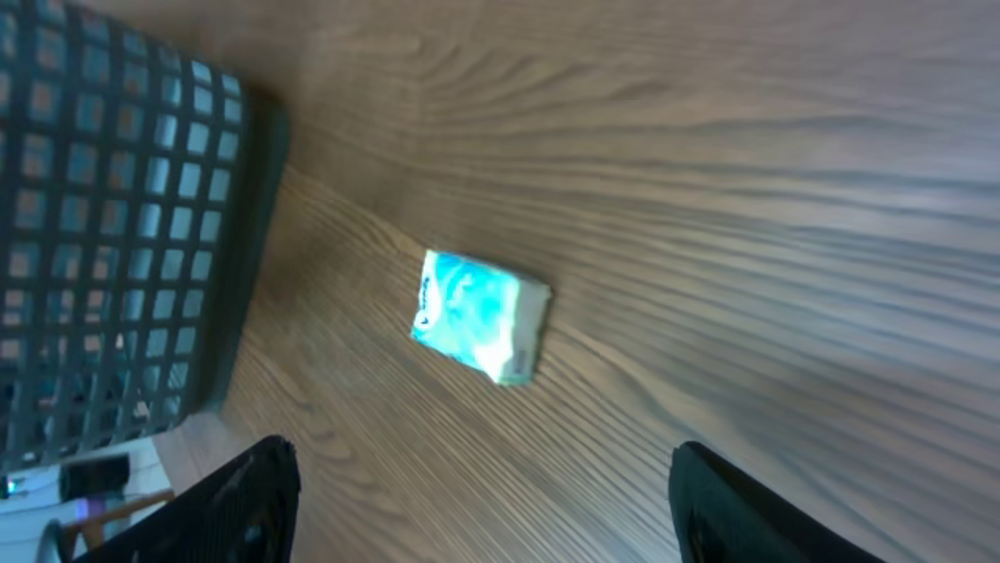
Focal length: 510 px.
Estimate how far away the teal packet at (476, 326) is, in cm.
25.2
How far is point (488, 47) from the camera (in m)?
0.29
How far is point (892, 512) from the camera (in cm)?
16.2
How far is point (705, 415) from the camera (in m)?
0.20
